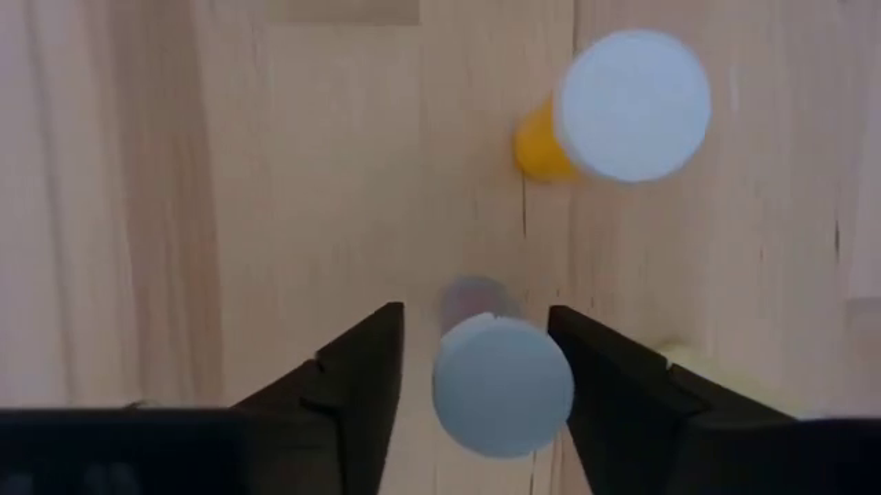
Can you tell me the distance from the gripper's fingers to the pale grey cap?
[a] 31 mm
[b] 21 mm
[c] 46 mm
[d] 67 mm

a

